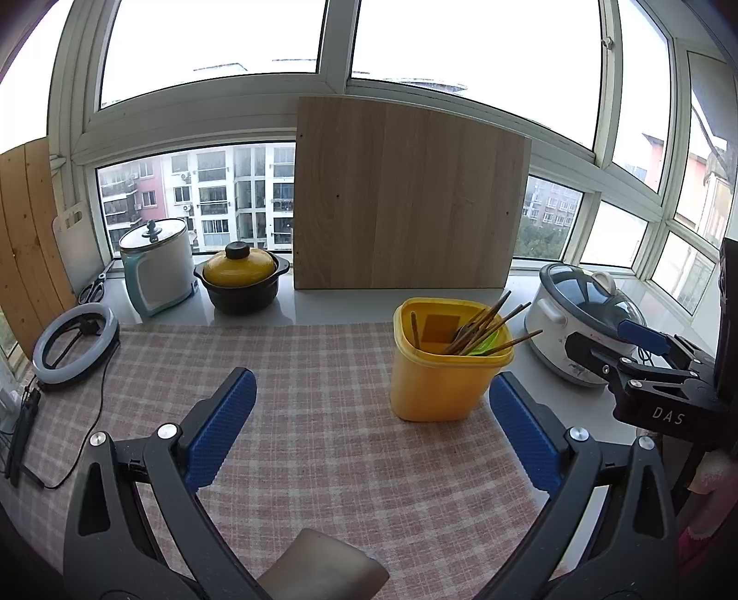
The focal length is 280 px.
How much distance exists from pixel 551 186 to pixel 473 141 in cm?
41.6

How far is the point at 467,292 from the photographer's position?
0.697m

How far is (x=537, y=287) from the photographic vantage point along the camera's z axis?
768 mm

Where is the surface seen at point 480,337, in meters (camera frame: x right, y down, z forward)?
(0.144, 0.060, 0.346)

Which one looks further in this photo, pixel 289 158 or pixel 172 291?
pixel 289 158

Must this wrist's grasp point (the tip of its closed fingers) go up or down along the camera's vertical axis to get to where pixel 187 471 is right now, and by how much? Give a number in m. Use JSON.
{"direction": "down", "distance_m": 0.017}

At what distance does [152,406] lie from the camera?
308mm

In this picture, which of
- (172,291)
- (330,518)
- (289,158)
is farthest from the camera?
(289,158)

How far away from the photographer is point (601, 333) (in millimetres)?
347

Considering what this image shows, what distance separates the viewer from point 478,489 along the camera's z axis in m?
0.275

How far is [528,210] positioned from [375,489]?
2.848 ft

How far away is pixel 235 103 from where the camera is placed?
44.3 centimetres

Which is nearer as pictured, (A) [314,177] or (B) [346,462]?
(B) [346,462]

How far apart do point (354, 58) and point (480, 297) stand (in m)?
0.660

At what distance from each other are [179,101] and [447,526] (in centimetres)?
86.2

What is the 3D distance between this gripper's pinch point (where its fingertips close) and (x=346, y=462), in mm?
252

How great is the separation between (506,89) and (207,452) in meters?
0.898

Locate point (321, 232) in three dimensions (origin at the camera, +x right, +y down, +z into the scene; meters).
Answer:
(-0.101, -0.122, 0.580)

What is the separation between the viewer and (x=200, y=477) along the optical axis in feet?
0.199

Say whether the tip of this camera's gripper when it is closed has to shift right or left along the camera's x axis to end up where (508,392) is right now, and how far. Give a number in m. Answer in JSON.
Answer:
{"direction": "right", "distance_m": 0.054}

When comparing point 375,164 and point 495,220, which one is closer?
point 375,164

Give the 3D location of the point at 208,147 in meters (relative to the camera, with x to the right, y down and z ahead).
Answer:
(-0.374, -0.334, 0.519)

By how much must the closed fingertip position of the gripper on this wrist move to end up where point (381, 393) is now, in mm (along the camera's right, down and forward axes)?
(18, 120, 278)

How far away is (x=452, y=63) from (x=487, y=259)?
1.726 ft

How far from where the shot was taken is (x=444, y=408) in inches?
13.38

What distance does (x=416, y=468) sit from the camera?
0.998ft

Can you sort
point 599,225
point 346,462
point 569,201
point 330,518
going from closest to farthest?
point 330,518 → point 346,462 → point 569,201 → point 599,225
